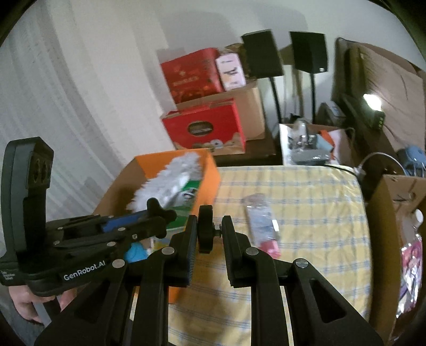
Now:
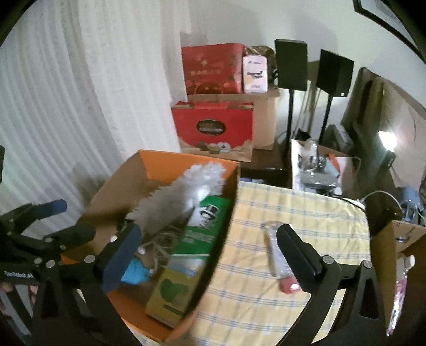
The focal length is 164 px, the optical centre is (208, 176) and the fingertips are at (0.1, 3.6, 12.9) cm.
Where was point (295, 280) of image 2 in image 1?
[270, 244]
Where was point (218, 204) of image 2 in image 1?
[197, 186]
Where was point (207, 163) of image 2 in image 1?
[183, 154]
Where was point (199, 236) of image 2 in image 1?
[182, 213]
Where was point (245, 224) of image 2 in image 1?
[227, 202]
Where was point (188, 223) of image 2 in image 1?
[174, 204]
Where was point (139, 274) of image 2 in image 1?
[140, 254]
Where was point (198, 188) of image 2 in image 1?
[178, 175]
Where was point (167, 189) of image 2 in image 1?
[154, 180]
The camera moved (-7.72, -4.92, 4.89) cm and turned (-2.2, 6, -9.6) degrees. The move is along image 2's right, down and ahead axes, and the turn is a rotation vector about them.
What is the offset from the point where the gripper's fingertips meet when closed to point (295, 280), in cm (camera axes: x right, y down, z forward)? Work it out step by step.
In image 1: (270, 244)
Lens distortion: too large to triangulate
Estimated depth ≈ 19.0 cm
Right of the camera ≈ 13.4 cm
Down from the camera ≈ 16.0 cm
From the fingertips = (right, down, depth) − fingertips = (13.4, 16.0, 19.0) − (0.1, 3.6, 12.9) = (13.3, 12.4, 6.1) cm
If I closed now, would that point be between the fingertips? no
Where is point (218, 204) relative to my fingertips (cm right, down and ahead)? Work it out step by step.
In image 1: (197, 186)
Lens distortion: small
Without the rotation = (197, 186) rotated by (2.2, -6, 9.6) degrees = (179, 176)
Disparity in x = 179 − 218 = -39 px
Pixels from centre = 179 − 208 = -29 px
Depth = (focal length × move right − pixels from centre × move ahead) / disparity = (164 × (-7.72) − (-29) × 4.89) / (-39) = (-1266.08 − (-141.81)) / (-39) = -1124.27 / (-39) = 28.8 cm
Right of the camera = (x − centre x) × depth / focal length = (218 − 208) × 28.8 / 164 = 1.8 cm
Down from the camera = (y − centre y) × depth / focal length = (204 − 176) × 28.8 / 164 = 4.9 cm
From the fingertips = (right, down, depth) − fingertips = (1.8, 4.9, 28.8) − (0.1, 3.6, 12.9) = (1.7, 1.3, 15.9) cm
If I closed now, would that point be between the fingertips? no
